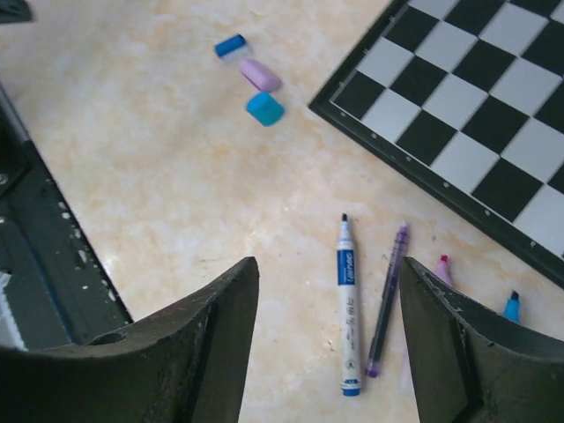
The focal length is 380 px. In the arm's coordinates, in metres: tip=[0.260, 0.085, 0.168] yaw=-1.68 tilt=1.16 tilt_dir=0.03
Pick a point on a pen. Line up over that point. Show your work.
Pen: pixel (403, 235)
Where the gripper would land: (397, 293)
Gap right in the image ≈ 0.007 m
Gap up in the image ≈ 0.043 m
Image right, in the arm's axes = (cos(yaw), sin(yaw)) = (cos(-1.68), sin(-1.68)) = (-0.109, -0.994)
Image up, in the arm's axes = (-sin(yaw), cos(yaw)) = (0.994, -0.109)
Move = gap right * image right + gap up * image up = 0.007 * (-0.109, -0.994) + 0.043 * (0.994, -0.109) = (0.042, -0.012) m
Target = tip + move = (0.260, 0.085) + (0.042, -0.012) = (0.302, 0.073) m
Length of the move = sqrt(0.042^2 + (-0.012)^2) = 0.044 m
Lined up to begin with (within 0.02 m)? 0.044 >= 0.02, so no
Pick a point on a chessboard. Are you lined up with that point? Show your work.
Chessboard: pixel (530, 103)
Where the gripper would land: (397, 293)
Gap right in the image ≈ 0.107 m
Gap up in the image ≈ 0.129 m
Image right, in the arm's axes = (cos(yaw), sin(yaw)) = (cos(-1.68), sin(-1.68)) = (-0.109, -0.994)
Image up, in the arm's axes = (-sin(yaw), cos(yaw)) = (0.994, -0.109)
Move = gap right * image right + gap up * image up = 0.107 * (-0.109, -0.994) + 0.129 * (0.994, -0.109) = (0.117, -0.120) m
Target = tip + move = (0.260, 0.085) + (0.117, -0.120) = (0.377, -0.035) m
Length of the move = sqrt(0.117^2 + (-0.120)^2) = 0.168 m
Lined up (within 0.02 m)? 0.168 >= 0.02, so no
